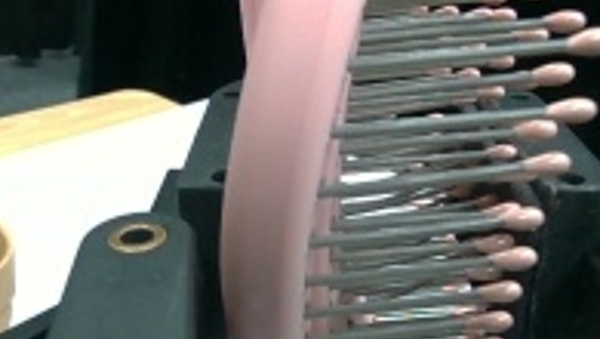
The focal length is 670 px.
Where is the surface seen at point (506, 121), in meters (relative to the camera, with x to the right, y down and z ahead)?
(0.026, -0.006, 0.084)

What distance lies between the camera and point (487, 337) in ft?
0.298

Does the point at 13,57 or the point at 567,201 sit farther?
the point at 13,57

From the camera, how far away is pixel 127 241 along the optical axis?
3.12 inches

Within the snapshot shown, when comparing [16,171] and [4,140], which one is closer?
[16,171]

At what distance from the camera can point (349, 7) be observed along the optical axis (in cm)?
6.7

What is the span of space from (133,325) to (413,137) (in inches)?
1.69

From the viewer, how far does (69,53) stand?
8.388 feet

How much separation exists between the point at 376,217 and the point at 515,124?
0.021m

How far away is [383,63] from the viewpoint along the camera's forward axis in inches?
3.43

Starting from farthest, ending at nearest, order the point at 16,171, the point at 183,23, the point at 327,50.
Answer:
the point at 183,23 > the point at 16,171 > the point at 327,50

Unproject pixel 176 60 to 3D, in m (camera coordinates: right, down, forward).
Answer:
(-0.274, -0.245, 1.506)

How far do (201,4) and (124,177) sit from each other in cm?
109.9

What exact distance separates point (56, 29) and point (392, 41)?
2562 mm

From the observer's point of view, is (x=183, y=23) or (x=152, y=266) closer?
(x=152, y=266)

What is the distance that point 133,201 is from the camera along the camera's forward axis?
45.0cm

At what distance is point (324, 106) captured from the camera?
0.068 meters

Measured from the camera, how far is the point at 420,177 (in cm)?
8.5

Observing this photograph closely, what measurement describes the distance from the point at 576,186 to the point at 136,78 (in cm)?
155.3

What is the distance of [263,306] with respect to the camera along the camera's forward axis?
2.92 inches

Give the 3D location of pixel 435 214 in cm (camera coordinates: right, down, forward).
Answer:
(1.8, 0.6, 8.8)

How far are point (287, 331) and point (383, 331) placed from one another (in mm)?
18

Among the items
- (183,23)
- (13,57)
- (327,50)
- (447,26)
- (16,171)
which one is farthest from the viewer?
(13,57)
